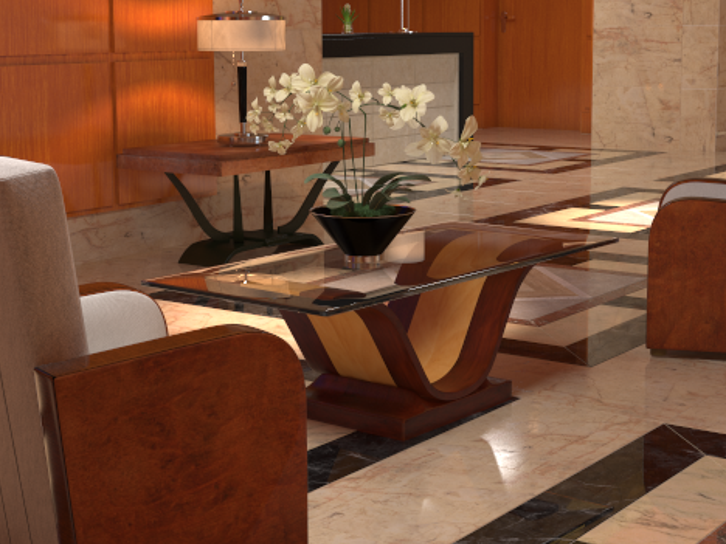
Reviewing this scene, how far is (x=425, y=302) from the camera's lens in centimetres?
466

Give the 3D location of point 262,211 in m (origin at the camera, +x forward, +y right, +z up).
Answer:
(8.31, -0.61, 0.37)

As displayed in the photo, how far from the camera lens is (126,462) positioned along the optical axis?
2.72 metres

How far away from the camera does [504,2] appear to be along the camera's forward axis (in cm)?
1604

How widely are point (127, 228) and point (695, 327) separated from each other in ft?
11.4

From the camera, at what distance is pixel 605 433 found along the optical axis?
13.7 ft

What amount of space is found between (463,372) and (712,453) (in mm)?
846

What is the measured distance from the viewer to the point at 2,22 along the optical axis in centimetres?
653

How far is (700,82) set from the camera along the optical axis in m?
13.0

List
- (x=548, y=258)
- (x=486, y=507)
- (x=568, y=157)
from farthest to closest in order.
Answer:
(x=568, y=157)
(x=548, y=258)
(x=486, y=507)

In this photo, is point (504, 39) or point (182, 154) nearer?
point (182, 154)

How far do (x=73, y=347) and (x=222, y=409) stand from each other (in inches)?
13.0

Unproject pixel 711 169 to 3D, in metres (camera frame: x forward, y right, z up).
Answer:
(11.51, 2.92, 0.86)

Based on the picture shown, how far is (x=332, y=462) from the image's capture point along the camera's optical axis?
154 inches

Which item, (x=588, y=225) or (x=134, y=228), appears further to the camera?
(x=588, y=225)

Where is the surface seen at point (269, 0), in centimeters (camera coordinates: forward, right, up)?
(815, -56, 162)

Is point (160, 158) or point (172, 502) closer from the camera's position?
point (172, 502)

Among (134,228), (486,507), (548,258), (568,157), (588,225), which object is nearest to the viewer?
(486,507)

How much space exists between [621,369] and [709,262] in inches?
19.8

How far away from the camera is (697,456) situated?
3947 millimetres

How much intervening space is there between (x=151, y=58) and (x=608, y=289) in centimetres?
278

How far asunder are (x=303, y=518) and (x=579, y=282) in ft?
12.4

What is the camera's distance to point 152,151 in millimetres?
6885
